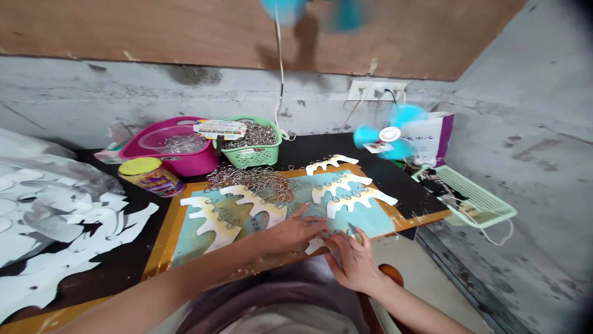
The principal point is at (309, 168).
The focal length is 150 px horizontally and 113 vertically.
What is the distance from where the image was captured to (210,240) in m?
0.313

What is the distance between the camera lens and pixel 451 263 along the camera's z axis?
920mm

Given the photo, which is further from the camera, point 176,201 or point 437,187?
point 437,187

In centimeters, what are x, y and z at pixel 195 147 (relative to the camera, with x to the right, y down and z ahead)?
(-40.1, -9.7, 51.0)

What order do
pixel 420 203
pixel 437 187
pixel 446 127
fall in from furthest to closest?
1. pixel 446 127
2. pixel 437 187
3. pixel 420 203

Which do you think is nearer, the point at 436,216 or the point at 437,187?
the point at 436,216

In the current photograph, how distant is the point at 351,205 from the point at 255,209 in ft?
0.851

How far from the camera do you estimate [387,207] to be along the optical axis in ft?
1.379

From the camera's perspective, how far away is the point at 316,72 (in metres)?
0.476

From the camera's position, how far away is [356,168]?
1.781 ft

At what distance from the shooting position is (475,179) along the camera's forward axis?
734 millimetres

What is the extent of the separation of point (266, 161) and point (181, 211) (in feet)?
0.906

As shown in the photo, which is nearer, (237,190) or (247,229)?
(247,229)

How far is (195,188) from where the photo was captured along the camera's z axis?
0.417 metres

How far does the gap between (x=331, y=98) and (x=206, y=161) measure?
543 millimetres

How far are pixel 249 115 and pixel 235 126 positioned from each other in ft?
0.305

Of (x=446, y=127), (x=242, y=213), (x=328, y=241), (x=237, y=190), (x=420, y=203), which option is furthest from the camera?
(x=446, y=127)

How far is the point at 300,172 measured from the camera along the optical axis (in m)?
0.500

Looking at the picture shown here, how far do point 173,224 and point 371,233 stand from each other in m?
0.472

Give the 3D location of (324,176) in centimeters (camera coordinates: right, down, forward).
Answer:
(5.1, 3.6, 49.3)

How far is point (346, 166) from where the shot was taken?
54.9 cm

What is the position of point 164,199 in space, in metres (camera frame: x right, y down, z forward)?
(-0.417, 0.118, 0.414)

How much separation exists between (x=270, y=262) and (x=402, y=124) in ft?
2.791
